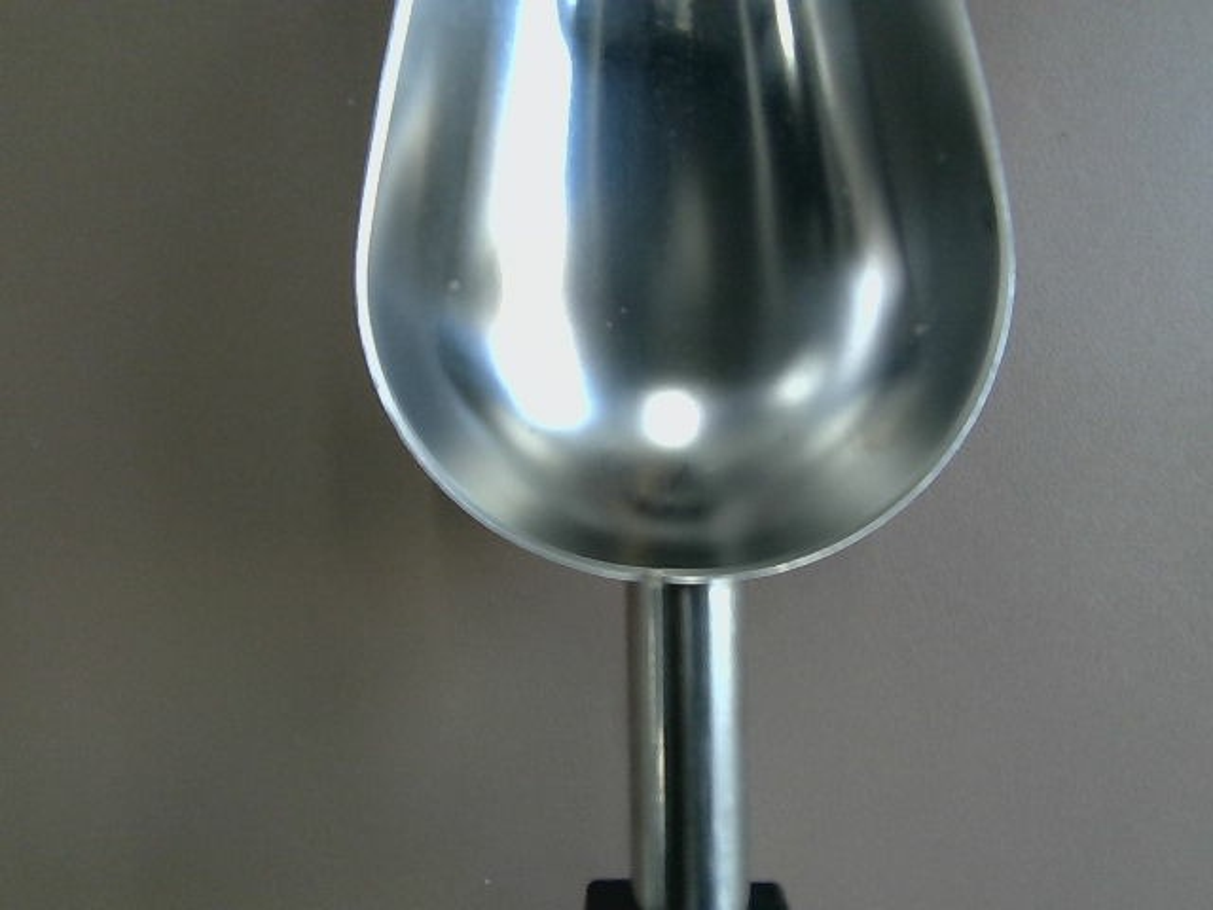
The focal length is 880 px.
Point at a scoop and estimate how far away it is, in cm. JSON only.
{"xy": [685, 245], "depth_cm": 13.5}
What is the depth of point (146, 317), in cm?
19.5
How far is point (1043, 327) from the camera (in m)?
0.193
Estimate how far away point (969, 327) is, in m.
0.131
